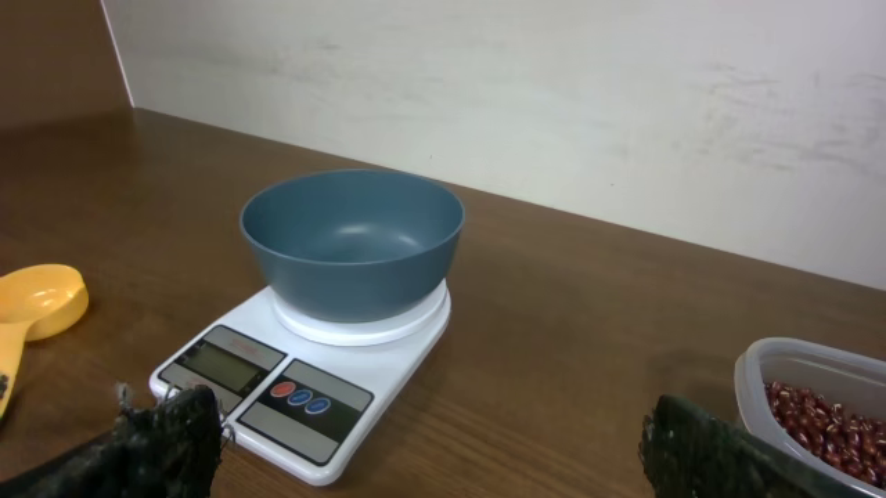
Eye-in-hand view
width of the bowl at x=352, y=230 (inches) ... 5
the yellow scoop at x=44, y=298 range from camera (inches) ... 14
nearest to cam (the scale at x=306, y=375|the bowl at x=352, y=230) ... scale
